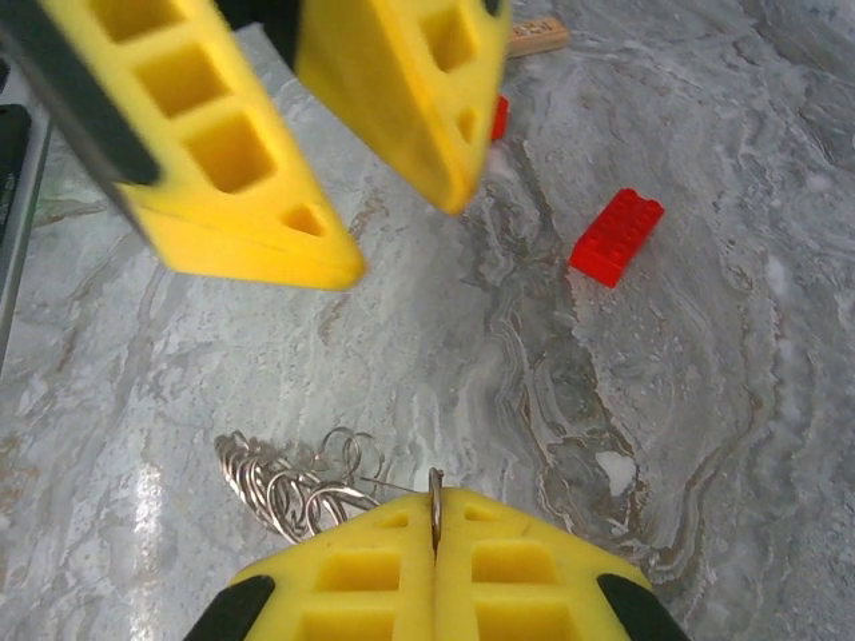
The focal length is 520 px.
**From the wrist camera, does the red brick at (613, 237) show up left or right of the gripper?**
Should be right.

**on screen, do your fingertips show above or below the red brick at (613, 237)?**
In the picture, the fingertips are below the red brick at (613, 237).

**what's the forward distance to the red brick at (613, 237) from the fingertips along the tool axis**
0.23 m from the fingertips.

